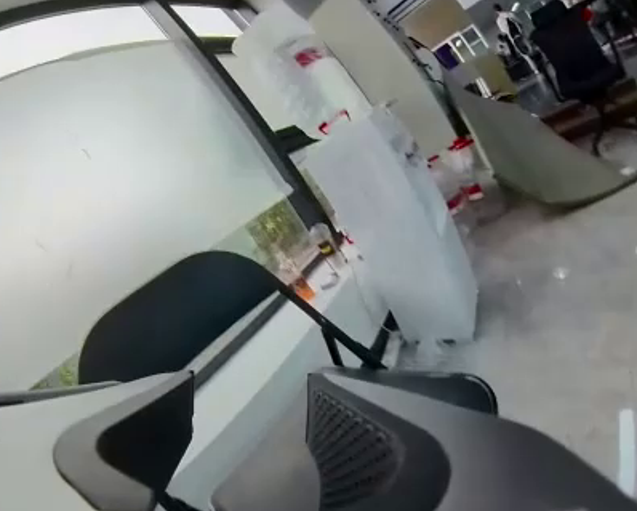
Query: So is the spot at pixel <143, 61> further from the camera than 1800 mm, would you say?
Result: no
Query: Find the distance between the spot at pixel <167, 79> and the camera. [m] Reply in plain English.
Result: The spot at pixel <167, 79> has a depth from the camera of 0.908 m.
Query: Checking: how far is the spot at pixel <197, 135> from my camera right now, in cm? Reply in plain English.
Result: The camera sees the spot at pixel <197, 135> at a depth of 98.1 cm.
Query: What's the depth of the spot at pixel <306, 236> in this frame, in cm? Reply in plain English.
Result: From the viewpoint of this photo, the spot at pixel <306, 236> is 134.1 cm away.
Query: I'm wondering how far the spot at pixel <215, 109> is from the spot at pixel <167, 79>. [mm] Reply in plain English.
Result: Between the spot at pixel <167, 79> and the spot at pixel <215, 109>, the distance is 306 mm.
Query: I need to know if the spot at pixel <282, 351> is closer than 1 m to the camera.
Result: yes
